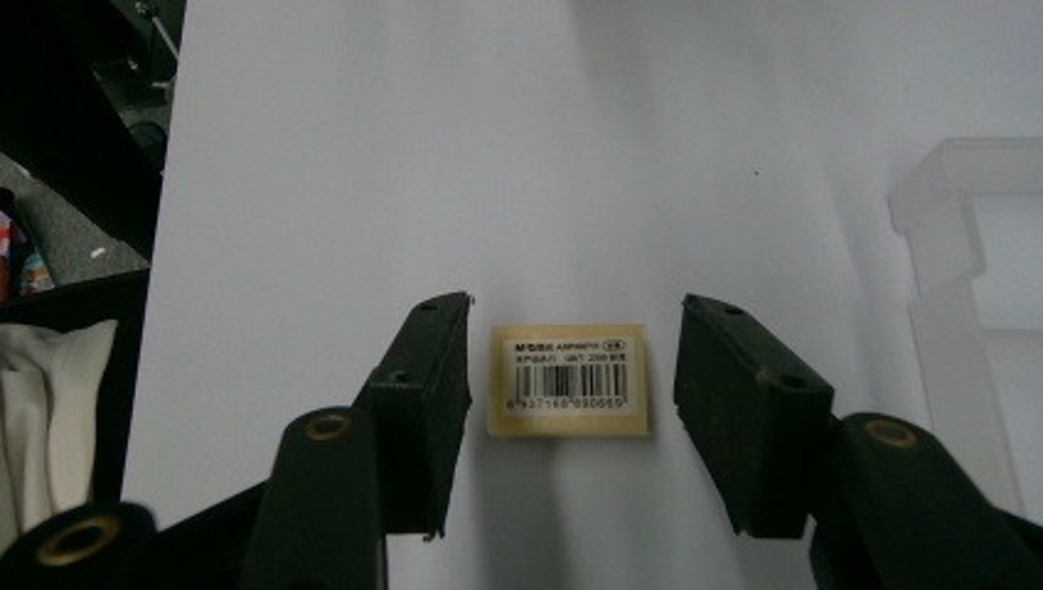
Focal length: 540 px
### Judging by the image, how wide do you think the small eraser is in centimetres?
2.2 cm wide.

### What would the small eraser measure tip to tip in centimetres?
3.2 cm or so.

